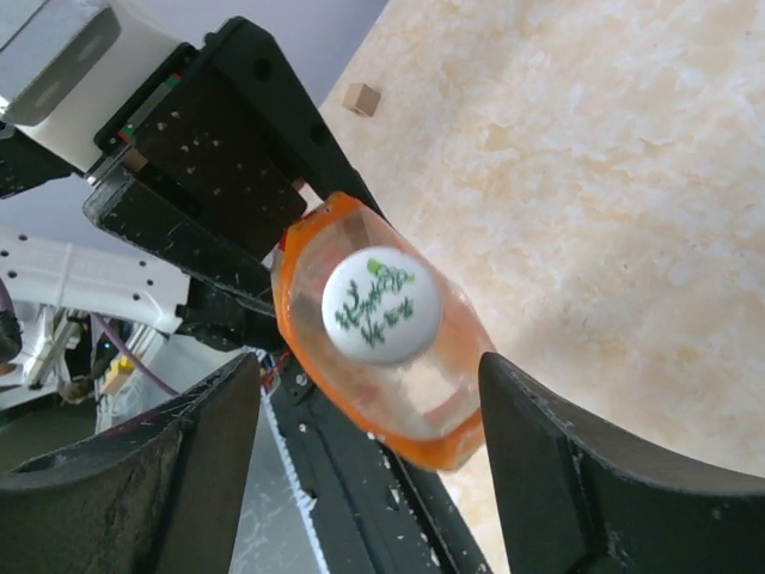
Give me the fingertip distance to the orange bottle.
Options: 11.2cm | 5.6cm | 2.8cm | 22.1cm
Answer: 2.8cm
